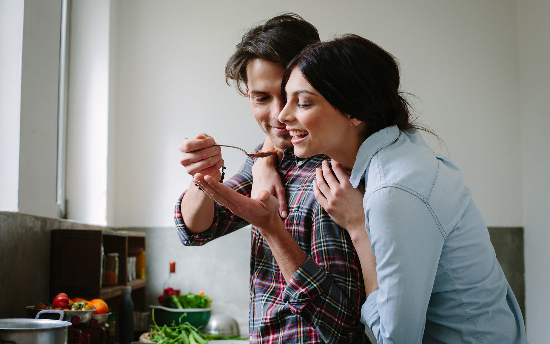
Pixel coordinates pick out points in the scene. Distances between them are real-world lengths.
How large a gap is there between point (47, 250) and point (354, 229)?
1.58 meters

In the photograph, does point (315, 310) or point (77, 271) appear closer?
point (315, 310)

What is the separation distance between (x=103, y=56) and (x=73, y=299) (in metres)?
2.02

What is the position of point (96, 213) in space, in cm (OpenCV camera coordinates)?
(-131, 30, 296)

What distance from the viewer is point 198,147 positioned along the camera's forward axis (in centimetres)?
103

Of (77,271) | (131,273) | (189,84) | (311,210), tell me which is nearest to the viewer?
(311,210)

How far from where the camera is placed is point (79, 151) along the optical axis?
2938 mm

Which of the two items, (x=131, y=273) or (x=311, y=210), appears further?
(x=131, y=273)

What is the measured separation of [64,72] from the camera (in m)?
2.83

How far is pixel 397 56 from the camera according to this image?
3453mm

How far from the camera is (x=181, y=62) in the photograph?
11.1 ft

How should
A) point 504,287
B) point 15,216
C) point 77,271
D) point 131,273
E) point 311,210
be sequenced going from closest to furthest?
point 504,287 < point 311,210 < point 15,216 < point 77,271 < point 131,273

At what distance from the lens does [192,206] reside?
3.93ft

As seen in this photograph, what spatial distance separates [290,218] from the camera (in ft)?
3.52

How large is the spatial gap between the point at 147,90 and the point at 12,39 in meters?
1.77

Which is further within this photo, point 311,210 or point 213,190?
point 311,210

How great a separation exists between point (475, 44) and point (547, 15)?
54 cm

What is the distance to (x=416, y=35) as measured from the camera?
3.48 metres

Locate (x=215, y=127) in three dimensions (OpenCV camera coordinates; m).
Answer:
(-0.50, -0.37, 3.37)

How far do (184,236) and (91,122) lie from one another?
7.10 feet

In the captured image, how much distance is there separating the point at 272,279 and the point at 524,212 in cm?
311

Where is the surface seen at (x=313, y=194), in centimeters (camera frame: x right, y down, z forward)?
(10, 6, 106)

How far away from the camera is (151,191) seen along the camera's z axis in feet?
10.9
